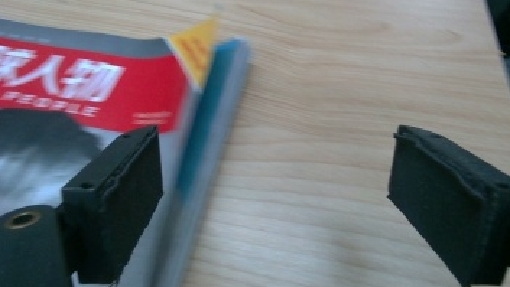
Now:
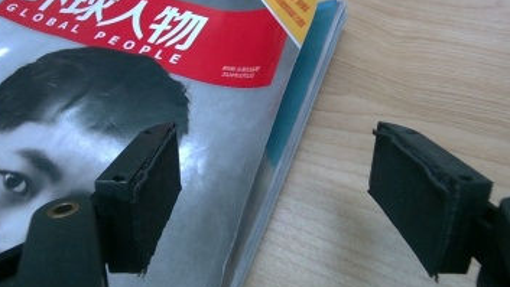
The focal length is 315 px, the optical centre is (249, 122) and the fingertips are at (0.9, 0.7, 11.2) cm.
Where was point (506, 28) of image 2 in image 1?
[391, 48]
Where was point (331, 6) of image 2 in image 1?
[231, 48]
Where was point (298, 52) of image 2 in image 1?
[201, 96]
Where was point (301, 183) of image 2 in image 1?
[217, 218]
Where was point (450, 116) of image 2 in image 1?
[352, 134]
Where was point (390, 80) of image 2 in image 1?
[297, 106]
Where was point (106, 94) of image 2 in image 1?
[20, 155]
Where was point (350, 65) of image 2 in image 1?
[258, 97]
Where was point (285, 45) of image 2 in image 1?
[190, 89]
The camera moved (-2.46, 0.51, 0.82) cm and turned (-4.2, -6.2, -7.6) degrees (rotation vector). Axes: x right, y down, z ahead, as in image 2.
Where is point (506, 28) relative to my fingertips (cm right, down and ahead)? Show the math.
Match in image 1: (391, 48)
Lens distortion: small
With the camera's turn undone = (391, 48) rotated by (4.2, 6.2, 7.6) degrees = (448, 42)
Shift in x = 448 - 506 = -58 px
Pixels from centre = 448 - 249 = 199 px
Depth = (focal length * move right - pixels from centre * move ahead) / shift = (315 * (-2.46) - 199 * 0.82) / (-58) = (-774.9 - 163.18) / (-58) = -938.08 / (-58) = 16.2 cm
Right of the camera: about 13.4 cm
Down from the camera: about -4.9 cm
Offset = (right, down, depth) - fingertips = (13.4, -4.9, 16.2) - (0.9, 0.7, 11.2) = (12.5, -5.6, 5.0) cm
Between the fingers? no
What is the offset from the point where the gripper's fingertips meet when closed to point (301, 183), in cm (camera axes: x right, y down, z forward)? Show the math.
Match in image 1: (217, 218)
Lens distortion: small
With the camera's turn undone = (217, 218) rotated by (4.2, 6.2, 7.6) degrees = (241, 190)
Shift in x = 241 - 301 = -60 px
Pixels from centre = 241 - 249 = -8 px
Depth = (focal length * move right - pixels from centre * move ahead) / shift = (315 * (-2.46) - (-8) * 0.82) / (-60) = (-774.9 - (-6.56)) / (-60) = -768.34 / (-60) = 12.8 cm
Right of the camera = (x - centre x) * depth / focal length = (301 - 249) * 12.8 / 315 = 2.1 cm
Down from the camera = (y - centre y) * depth / focal length = (183 - 122) * 12.8 / 315 = 2.5 cm
Offset = (right, down, depth) - fingertips = (2.1, 2.5, 12.8) - (0.9, 0.7, 11.2) = (1.2, 1.8, 1.6) cm
Between the fingers? no
